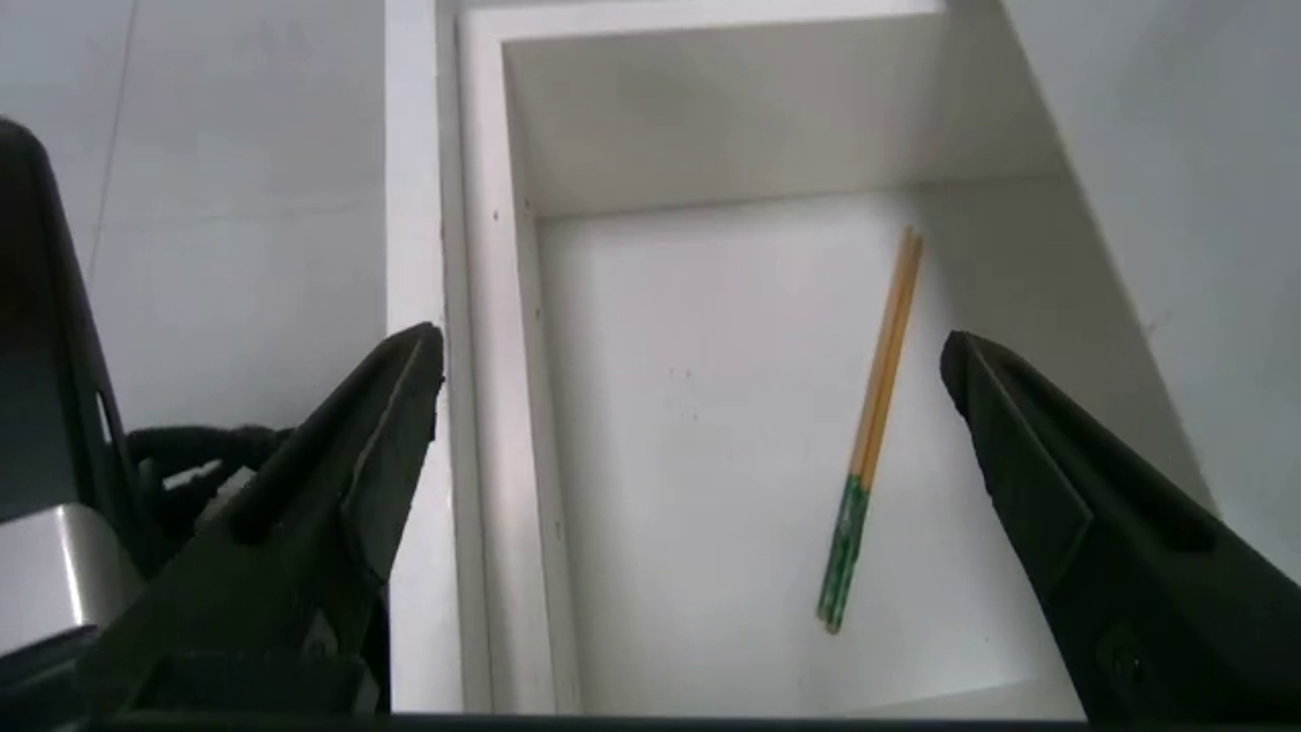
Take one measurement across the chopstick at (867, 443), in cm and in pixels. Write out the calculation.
Physical size ≈ 24.2 cm
Edge pixels: (827, 628), (914, 232)
Apparent size = √((914 - 827)² + (628 - 232)²) = 405 px
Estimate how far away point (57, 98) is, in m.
0.920
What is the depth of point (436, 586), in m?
0.178
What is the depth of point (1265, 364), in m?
0.149
